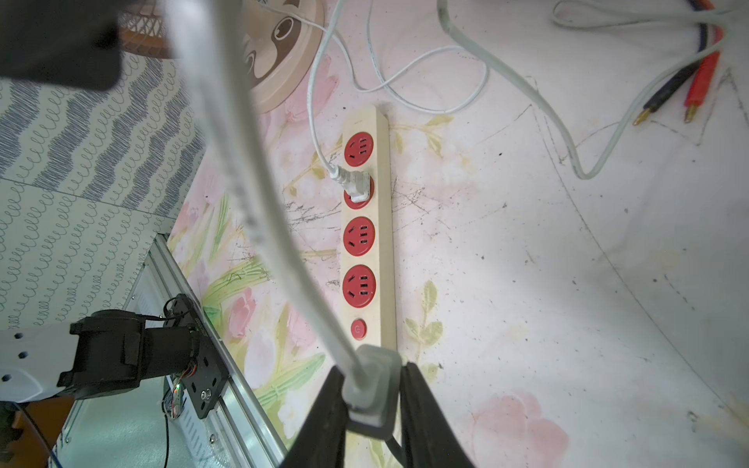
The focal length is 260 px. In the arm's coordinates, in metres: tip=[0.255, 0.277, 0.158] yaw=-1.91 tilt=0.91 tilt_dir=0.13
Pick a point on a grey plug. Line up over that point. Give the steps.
Grey plug: pixel (371, 385)
Going straight down, the gripper lands at: (462, 346)
Offset right in the image ≈ 0.010 m (measured in the arm's xy plane; from this camera angle, the point appears left of the landing spot)
Offset up in the image ≈ 0.001 m
Image right, in the arm's axes = (cos(yaw), sin(yaw)) = (cos(-1.91), sin(-1.91)) = (-0.333, -0.943)
Image up, in the arm's axes = (-sin(yaw), cos(yaw)) = (0.943, -0.333)
Move = offset right * image right + offset up * image up = 0.010 * (-0.333, -0.943) + 0.001 * (0.943, -0.333) = (-0.002, -0.010) m
Target = tip + move = (0.255, 0.277) + (-0.002, -0.010) = (0.253, 0.267) m
Length of the move = sqrt((-0.002)^2 + (-0.010)^2) = 0.010 m
Lined up before the move (within 0.02 m)? 0.010 < 0.02, so yes
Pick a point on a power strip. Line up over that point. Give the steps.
Power strip: pixel (385, 243)
Going straight down, the gripper lands at: (462, 346)
Offset right in the image ≈ -0.060 m
Offset up in the image ≈ 0.086 m
Image right, in the arm's axes = (cos(yaw), sin(yaw)) = (cos(-1.91), sin(-1.91)) = (-0.333, -0.943)
Image up, in the arm's axes = (-sin(yaw), cos(yaw)) = (0.943, -0.333)
Move = offset right * image right + offset up * image up = -0.060 * (-0.333, -0.943) + 0.086 * (0.943, -0.333) = (0.101, 0.028) m
Target = tip + move = (0.255, 0.277) + (0.101, 0.028) = (0.356, 0.305) m
Length of the move = sqrt(0.101^2 + 0.028^2) = 0.105 m
Lined up before the move (within 0.02 m)? 0.105 >= 0.02, so no
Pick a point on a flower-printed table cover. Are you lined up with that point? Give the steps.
Flower-printed table cover: pixel (527, 284)
Going straight down, the gripper lands at: (462, 346)
Offset right in the image ≈ 0.054 m
Offset up in the image ≈ 0.043 m
Image right, in the arm's axes = (cos(yaw), sin(yaw)) = (cos(-1.91), sin(-1.91)) = (-0.333, -0.943)
Image up, in the arm's axes = (-sin(yaw), cos(yaw)) = (0.943, -0.333)
Move = offset right * image right + offset up * image up = 0.054 * (-0.333, -0.943) + 0.043 * (0.943, -0.333) = (0.023, -0.065) m
Target = tip + move = (0.255, 0.277) + (0.023, -0.065) = (0.278, 0.212) m
Length of the move = sqrt(0.023^2 + (-0.065)^2) = 0.069 m
Lined up (within 0.02 m)? 0.069 >= 0.02, so no
